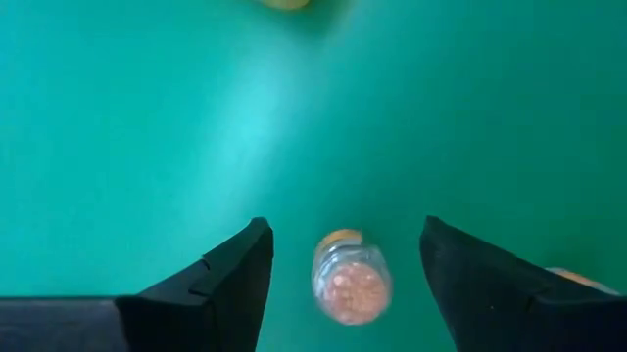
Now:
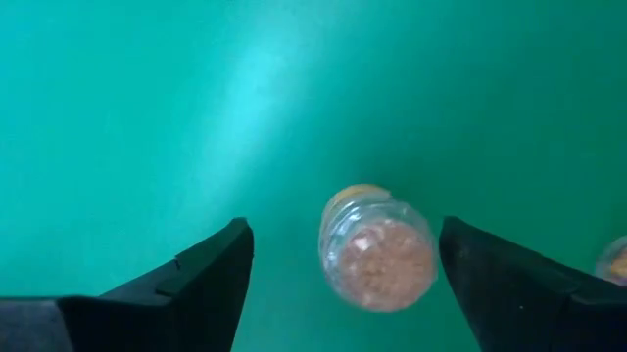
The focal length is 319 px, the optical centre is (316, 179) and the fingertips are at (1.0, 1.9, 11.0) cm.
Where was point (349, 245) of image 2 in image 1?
[331, 279]
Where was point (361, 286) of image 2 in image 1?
[339, 307]
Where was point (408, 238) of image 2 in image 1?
[369, 275]
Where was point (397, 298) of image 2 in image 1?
[362, 315]
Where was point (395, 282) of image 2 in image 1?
[361, 304]
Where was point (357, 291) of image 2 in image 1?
[336, 310]
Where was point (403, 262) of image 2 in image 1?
[366, 291]
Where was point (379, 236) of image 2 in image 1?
[350, 273]
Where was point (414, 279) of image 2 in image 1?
[374, 303]
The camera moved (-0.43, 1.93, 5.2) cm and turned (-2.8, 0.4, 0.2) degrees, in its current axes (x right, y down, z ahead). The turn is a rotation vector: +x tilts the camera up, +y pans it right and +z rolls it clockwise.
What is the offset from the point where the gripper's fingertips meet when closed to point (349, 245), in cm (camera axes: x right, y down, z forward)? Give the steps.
In image 1: (331, 279)
Lens distortion: small
Without the rotation = (331, 279) rotated by (2.8, -0.4, -0.2) degrees = (329, 262)
Parallax in x = 329 − 349 = -20 px
Pixels from centre = 329 − 316 = 13 px
Depth = (focal length × move right − pixels from centre × move ahead) ÷ parallax = (319 × (-0.43) − 13 × 5.2) ÷ (-20) = (-137.17 − 67.6) ÷ (-20) = -204.77 ÷ (-20) = 10.2 cm
Right of the camera = (x − centre x) × depth ÷ focal length = (349 − 316) × 10.2 ÷ 319 = 1.1 cm
Down from the camera = (y − centre y) × depth ÷ focal length = (245 − 179) × 10.2 ÷ 319 = 2.1 cm
From the fingertips = (right, down, depth) − fingertips = (1.1, 2.1, 10.2) − (1.0, 1.9, 11.0) = (0.1, 0.2, -0.8) cm
Is that point where the fingertips would close? yes
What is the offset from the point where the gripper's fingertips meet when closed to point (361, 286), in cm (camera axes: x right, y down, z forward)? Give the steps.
In image 1: (339, 307)
Lens distortion: small
Without the rotation = (339, 307) rotated by (2.8, -0.4, -0.2) degrees = (337, 289)
Parallax in x = 337 − 361 = -24 px
Pixels from centre = 337 − 316 = 21 px
Depth = (focal length × move right − pixels from centre × move ahead) ÷ parallax = (319 × (-0.43) − 21 × 5.2) ÷ (-24) = (-137.17 − 109.2) ÷ (-24) = -246.37 ÷ (-24) = 10.3 cm
Right of the camera = (x − centre x) × depth ÷ focal length = (361 − 316) × 10.3 ÷ 319 = 1.5 cm
Down from the camera = (y − centre y) × depth ÷ focal length = (286 − 179) × 10.3 ÷ 319 = 3.5 cm
From the fingertips = (right, down, depth) − fingertips = (1.5, 3.5, 10.3) − (1.0, 1.9, 11.0) = (0.5, 1.6, -0.7) cm
Is that point where the fingertips would close? maybe
